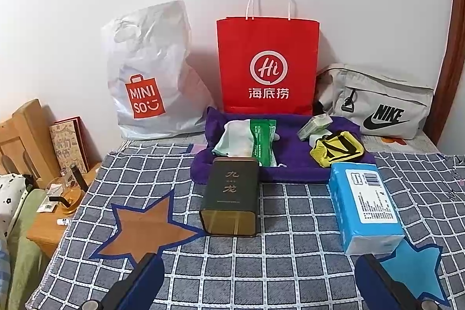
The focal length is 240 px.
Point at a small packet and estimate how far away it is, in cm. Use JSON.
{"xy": [314, 124], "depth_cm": 49.3}
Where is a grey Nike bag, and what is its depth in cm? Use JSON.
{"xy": [379, 105], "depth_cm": 53.5}
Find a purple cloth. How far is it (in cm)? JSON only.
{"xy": [295, 167], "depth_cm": 43.3}
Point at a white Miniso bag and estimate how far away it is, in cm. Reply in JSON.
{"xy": [146, 74], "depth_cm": 41.6}
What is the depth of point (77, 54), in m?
0.51
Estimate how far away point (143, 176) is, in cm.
46.1
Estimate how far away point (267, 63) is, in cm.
49.4
